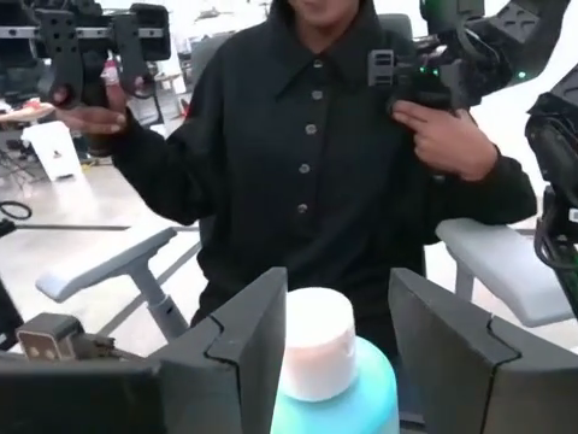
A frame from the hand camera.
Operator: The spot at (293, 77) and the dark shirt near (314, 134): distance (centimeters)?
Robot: 8.8 cm
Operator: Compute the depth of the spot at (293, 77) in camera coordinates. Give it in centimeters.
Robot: 56.7 cm
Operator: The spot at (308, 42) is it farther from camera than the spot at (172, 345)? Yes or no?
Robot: yes
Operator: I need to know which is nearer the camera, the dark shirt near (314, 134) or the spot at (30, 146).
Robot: the dark shirt near (314, 134)
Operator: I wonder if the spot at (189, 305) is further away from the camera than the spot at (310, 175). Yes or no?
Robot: yes
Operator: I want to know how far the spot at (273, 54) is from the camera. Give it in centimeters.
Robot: 57.9 cm
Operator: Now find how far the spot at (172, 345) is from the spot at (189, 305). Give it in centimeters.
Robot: 191.0 cm
